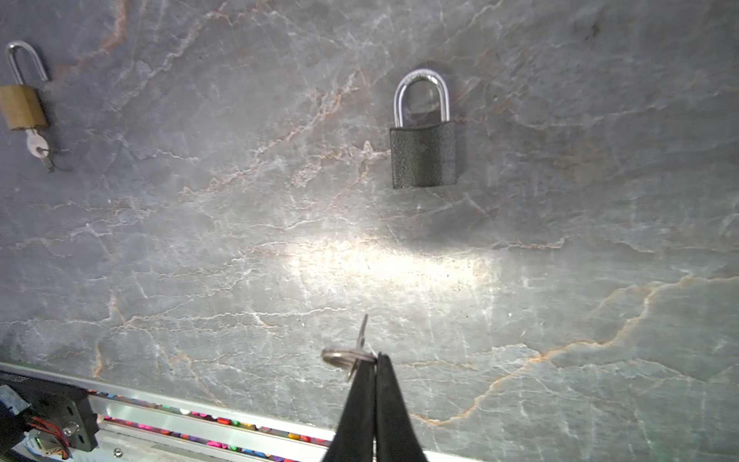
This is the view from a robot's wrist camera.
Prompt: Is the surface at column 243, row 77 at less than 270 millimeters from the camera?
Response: Yep.

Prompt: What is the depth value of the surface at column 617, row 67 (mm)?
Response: 111 millimeters or so.

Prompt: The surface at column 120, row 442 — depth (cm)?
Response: Looks like 26.5 centimeters.

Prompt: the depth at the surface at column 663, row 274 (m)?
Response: I'd estimate 0.128 meters.

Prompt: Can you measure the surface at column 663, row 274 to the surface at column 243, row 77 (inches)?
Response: I get 9.4 inches.

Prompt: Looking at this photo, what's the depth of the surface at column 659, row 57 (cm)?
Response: 10.7 centimeters.

